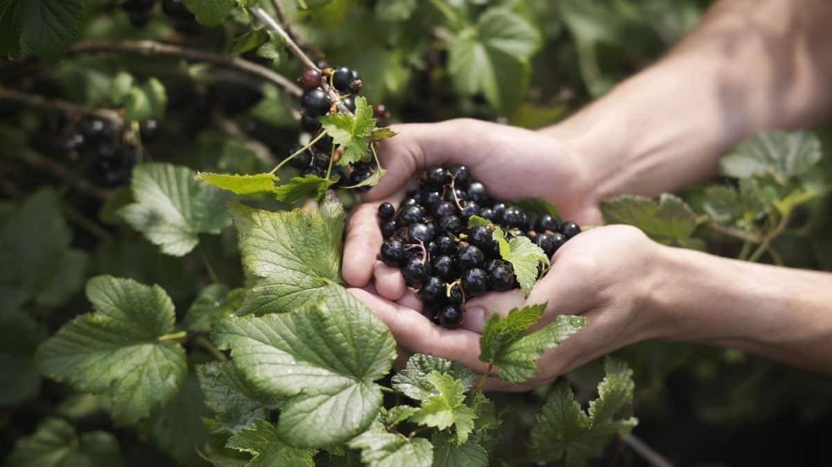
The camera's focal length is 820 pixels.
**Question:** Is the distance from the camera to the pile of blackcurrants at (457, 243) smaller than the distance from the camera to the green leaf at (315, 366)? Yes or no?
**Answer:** no

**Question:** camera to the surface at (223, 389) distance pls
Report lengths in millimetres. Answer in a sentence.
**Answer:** Along the camera's viewing axis, the surface at (223, 389) is 481 mm out.

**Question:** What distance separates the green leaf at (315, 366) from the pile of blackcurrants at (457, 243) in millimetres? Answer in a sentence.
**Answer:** The estimated distance from the pile of blackcurrants at (457, 243) to the green leaf at (315, 366) is 122 mm.

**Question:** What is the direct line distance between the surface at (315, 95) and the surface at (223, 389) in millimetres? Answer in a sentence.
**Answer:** In the real scene, the surface at (315, 95) and the surface at (223, 389) are separated by 185 mm, point to point.

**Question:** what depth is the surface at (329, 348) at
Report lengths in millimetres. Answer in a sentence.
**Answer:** The surface at (329, 348) is at a depth of 435 mm.

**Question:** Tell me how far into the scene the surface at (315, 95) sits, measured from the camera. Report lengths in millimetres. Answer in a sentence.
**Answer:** Seen from the camera, the surface at (315, 95) lies at a depth of 500 mm.

